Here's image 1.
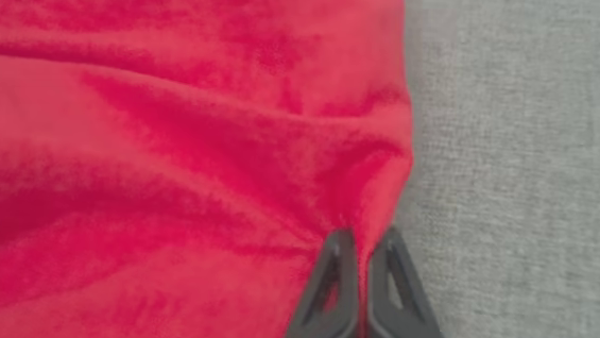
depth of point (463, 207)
119 mm
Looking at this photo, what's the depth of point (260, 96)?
131 mm
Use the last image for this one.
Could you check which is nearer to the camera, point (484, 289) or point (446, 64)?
Point (484, 289)
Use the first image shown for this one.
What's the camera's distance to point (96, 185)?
123 mm
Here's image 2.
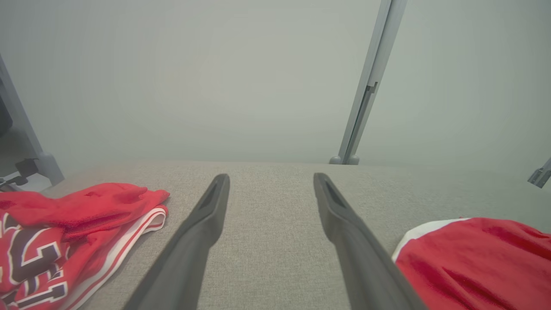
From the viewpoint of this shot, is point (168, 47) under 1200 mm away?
Yes
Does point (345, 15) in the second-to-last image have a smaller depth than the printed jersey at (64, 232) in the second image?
Yes
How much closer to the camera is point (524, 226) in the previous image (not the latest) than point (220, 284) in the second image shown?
98 mm
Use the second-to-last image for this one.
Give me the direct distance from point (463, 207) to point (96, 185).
84 mm
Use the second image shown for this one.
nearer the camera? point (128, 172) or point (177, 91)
Point (128, 172)
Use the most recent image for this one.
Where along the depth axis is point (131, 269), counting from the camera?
216 mm
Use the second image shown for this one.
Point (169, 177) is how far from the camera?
368 mm
